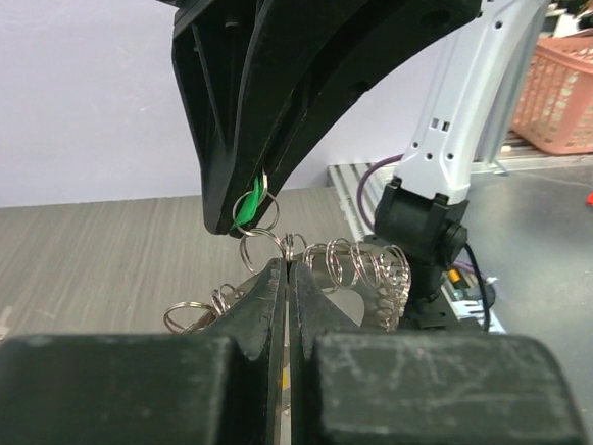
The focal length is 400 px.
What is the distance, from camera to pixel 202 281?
508 mm

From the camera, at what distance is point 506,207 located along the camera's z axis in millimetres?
628

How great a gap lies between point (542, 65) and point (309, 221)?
52.5 centimetres

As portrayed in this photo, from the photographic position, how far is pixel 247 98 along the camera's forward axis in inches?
4.68

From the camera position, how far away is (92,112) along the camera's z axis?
2.003ft

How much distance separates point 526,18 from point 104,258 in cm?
54.2

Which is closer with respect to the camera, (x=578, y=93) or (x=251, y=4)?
(x=251, y=4)

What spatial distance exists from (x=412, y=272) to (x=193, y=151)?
417 mm

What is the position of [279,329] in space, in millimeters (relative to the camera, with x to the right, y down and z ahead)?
(-4, 22, 84)

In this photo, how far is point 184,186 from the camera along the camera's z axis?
0.70 meters

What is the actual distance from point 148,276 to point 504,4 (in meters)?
0.47

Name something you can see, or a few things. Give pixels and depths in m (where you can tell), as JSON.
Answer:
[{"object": "pink basket", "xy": [578, 89], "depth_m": 0.679}, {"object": "coil", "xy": [362, 266]}]

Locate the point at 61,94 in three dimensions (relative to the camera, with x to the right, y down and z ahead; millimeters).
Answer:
(-352, -192, 589)

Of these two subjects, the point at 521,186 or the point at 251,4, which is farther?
the point at 521,186

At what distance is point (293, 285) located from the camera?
0.371 feet

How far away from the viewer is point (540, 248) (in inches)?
21.66

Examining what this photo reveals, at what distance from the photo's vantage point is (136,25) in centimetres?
54.7

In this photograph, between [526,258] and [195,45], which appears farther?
[526,258]
